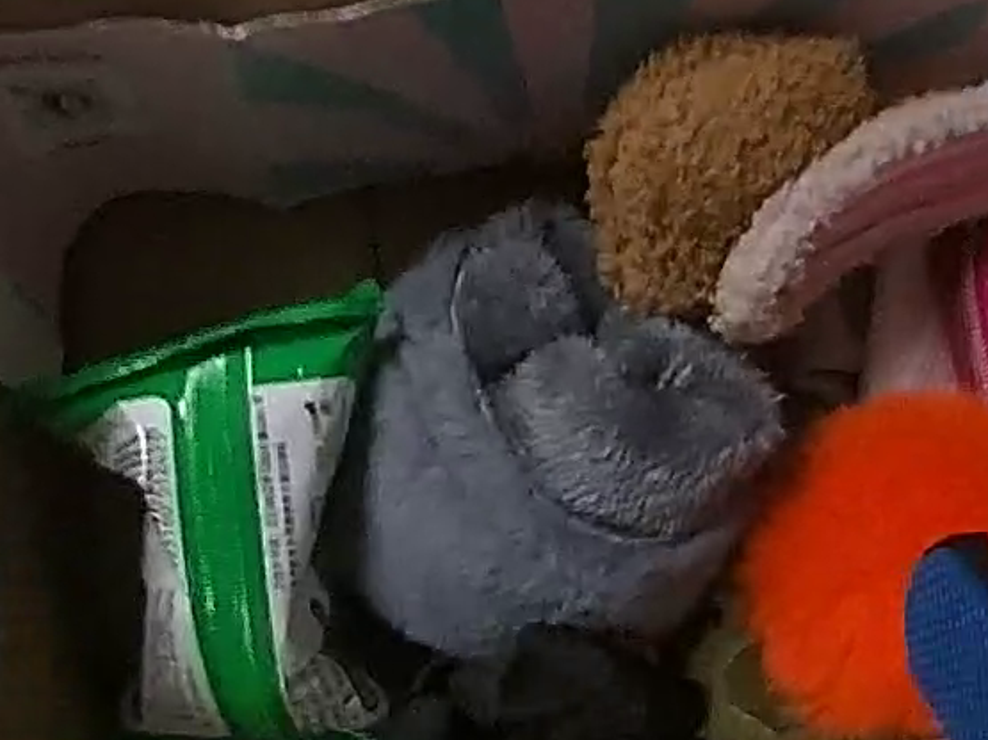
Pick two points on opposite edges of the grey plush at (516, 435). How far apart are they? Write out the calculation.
Real size ≈ 6.7 cm
Edges: (372, 373), (740, 532)
Size in pixels = √((740 − 372)² + (532 − 373)²) = 401 px
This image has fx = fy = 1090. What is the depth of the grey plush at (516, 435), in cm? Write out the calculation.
Depth = focal length × real size / size in pixels = 1090 × 6.7 / 401 = 18.2 cm
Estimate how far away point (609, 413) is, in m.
0.168
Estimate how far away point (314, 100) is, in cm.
19.2
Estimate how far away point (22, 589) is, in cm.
17.3
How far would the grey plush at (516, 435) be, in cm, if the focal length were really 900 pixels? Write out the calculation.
Depth = focal length × real size / size in pixels = 900 × 6.7 / 401 = 15.0 cm
